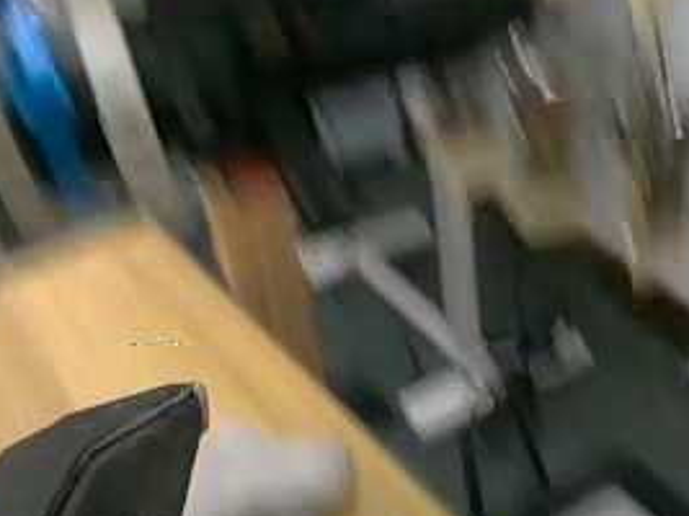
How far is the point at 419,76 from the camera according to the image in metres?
0.277

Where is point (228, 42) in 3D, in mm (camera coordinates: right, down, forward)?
(-27, -51, 248)

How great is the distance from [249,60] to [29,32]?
0.161 ft

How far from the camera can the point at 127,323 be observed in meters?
0.602

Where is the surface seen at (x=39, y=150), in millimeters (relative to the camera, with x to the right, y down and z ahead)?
(-69, -24, 245)

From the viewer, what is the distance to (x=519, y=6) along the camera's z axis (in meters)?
0.275

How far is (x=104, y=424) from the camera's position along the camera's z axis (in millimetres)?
89

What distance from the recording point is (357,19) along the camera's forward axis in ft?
0.857

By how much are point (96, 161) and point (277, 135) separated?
4.3 centimetres

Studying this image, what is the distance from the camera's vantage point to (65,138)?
243mm

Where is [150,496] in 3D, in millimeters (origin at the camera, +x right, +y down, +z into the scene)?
(-17, 21, 90)

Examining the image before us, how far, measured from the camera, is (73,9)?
0.234 metres

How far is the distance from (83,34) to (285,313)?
39.7 centimetres

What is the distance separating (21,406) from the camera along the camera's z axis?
555mm

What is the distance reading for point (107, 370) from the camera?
568 mm
